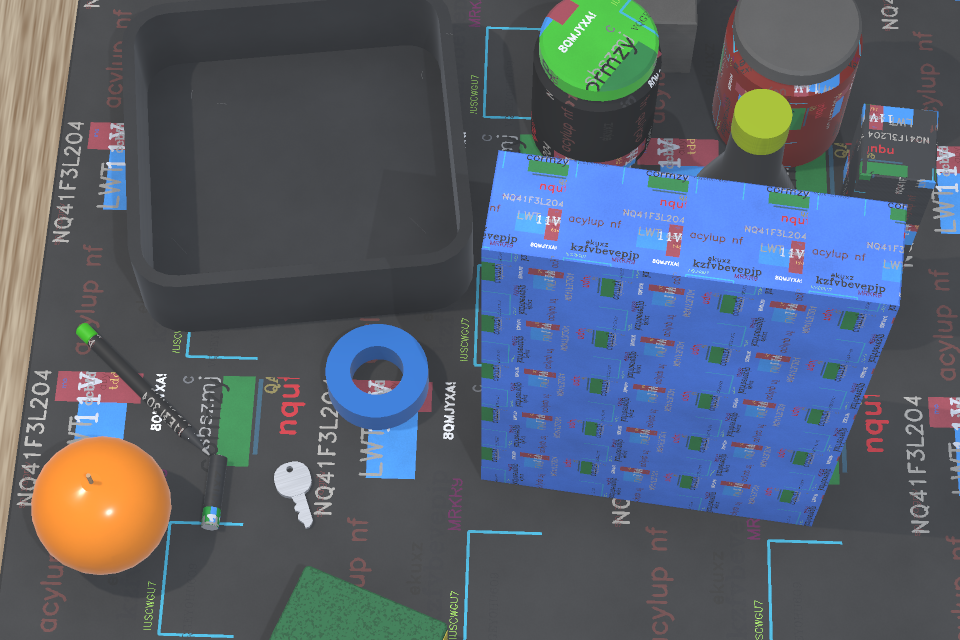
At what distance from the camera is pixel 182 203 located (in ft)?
4.423

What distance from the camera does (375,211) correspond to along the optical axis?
1.346 meters

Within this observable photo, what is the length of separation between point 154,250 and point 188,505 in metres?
0.171

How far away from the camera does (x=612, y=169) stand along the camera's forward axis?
1.023 m

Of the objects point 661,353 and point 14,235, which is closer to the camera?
point 661,353

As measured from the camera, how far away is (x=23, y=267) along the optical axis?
2133 millimetres

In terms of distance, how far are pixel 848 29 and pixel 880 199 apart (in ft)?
0.520

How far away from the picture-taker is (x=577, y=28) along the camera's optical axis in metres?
1.284

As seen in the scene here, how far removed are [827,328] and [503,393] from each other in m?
0.202

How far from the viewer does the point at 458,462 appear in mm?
1275

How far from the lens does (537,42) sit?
130.1cm

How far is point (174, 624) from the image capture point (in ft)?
4.042

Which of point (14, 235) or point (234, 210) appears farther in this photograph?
point (14, 235)

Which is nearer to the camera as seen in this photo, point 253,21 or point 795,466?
point 795,466

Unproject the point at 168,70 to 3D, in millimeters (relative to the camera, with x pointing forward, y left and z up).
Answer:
(1391, 202, 162)

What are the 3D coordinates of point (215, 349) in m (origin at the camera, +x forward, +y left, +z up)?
(1.308, 0.161, -0.018)

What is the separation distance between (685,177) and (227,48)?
45.8 centimetres

